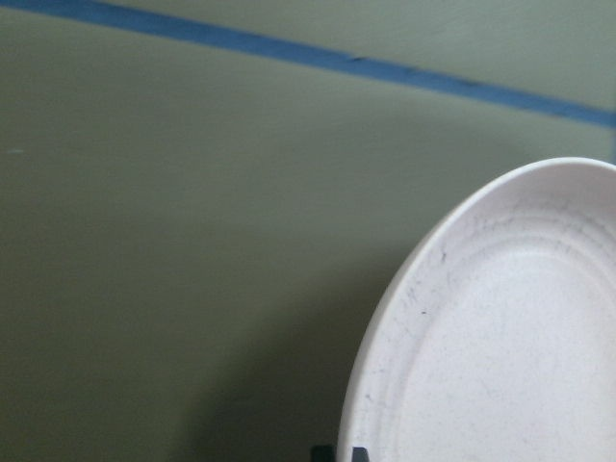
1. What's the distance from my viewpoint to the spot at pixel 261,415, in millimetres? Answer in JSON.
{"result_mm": 205}
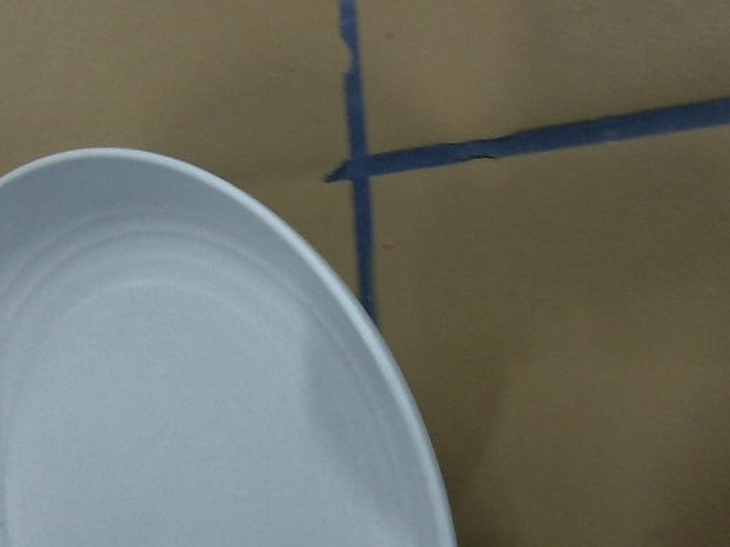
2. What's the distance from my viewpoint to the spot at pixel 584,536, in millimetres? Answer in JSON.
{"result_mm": 262}
